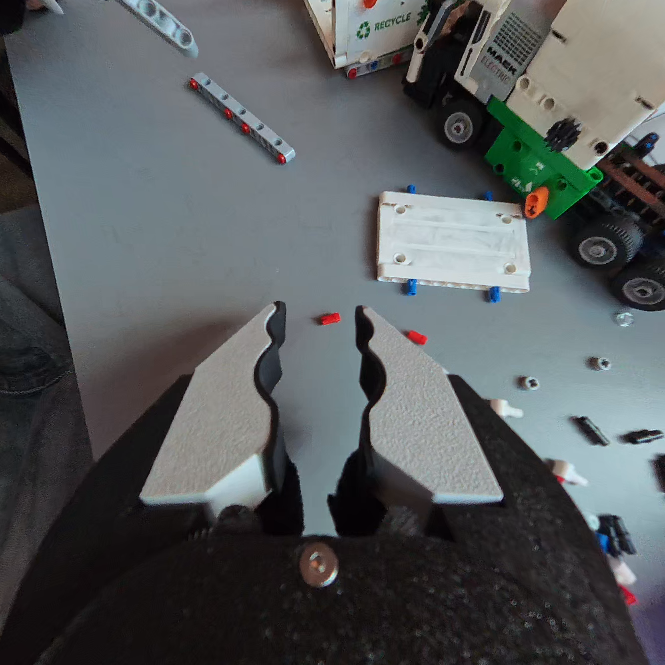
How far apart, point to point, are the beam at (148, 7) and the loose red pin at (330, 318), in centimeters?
Just about 15.2 cm.
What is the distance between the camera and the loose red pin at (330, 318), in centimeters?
The depth is 17.4 cm.
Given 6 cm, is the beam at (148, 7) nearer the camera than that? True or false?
false
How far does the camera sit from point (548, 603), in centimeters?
Approximately 4.8 cm.
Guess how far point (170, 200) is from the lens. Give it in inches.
7.6 in or so.
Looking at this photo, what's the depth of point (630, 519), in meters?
Depth: 0.161 m.
